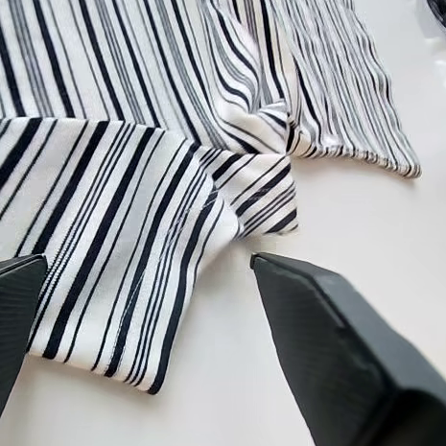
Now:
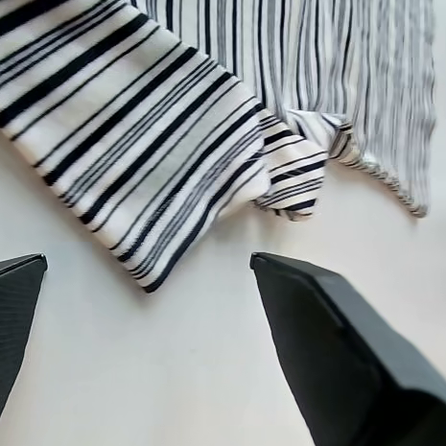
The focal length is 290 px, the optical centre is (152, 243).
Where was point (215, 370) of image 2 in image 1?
out of view
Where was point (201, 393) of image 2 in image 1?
out of view
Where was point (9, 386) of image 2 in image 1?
on the gripper
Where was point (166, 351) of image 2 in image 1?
out of view
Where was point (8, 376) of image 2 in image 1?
on the gripper
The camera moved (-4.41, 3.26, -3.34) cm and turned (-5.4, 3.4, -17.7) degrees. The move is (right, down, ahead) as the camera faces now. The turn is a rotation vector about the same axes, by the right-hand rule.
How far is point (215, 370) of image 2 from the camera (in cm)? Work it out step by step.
Match in image 1: out of view, so can't triangulate
Estimated depth ~ 15.1 cm
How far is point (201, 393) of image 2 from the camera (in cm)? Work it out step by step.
Match in image 1: out of view, so can't triangulate
Estimated depth ~ 14.7 cm
